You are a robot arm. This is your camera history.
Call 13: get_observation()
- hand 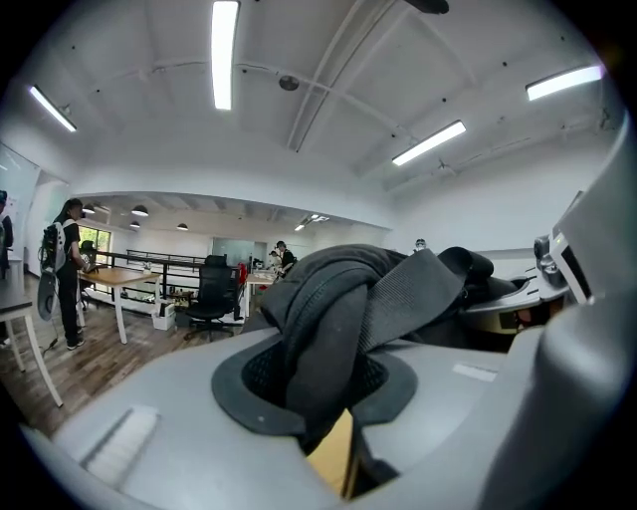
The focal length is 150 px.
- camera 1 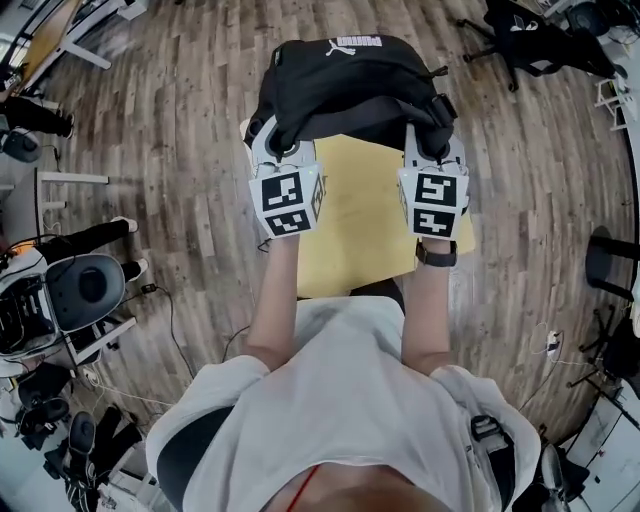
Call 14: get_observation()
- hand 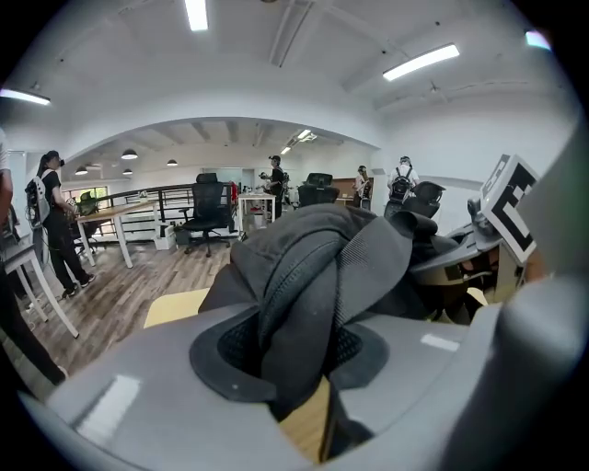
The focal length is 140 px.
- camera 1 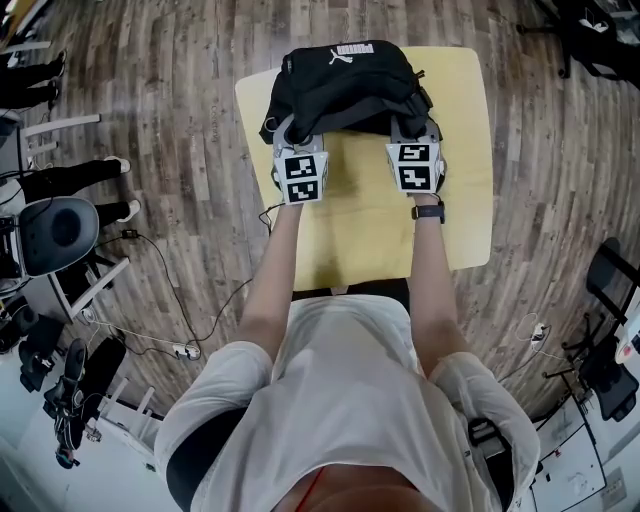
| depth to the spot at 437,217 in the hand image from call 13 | 2.74 m |
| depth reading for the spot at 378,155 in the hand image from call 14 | 3.09 m |
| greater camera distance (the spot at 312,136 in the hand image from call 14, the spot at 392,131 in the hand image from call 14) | The spot at 312,136 in the hand image from call 14 |
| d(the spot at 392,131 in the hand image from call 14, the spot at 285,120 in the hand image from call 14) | 2.75 m |
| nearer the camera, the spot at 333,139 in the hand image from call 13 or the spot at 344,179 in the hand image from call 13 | The spot at 333,139 in the hand image from call 13 |
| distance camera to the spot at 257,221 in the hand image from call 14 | 3.37 m |
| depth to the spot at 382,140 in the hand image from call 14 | 2.84 m |
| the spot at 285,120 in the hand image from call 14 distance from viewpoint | 2.13 m |
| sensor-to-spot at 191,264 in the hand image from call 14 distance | 1.54 m |
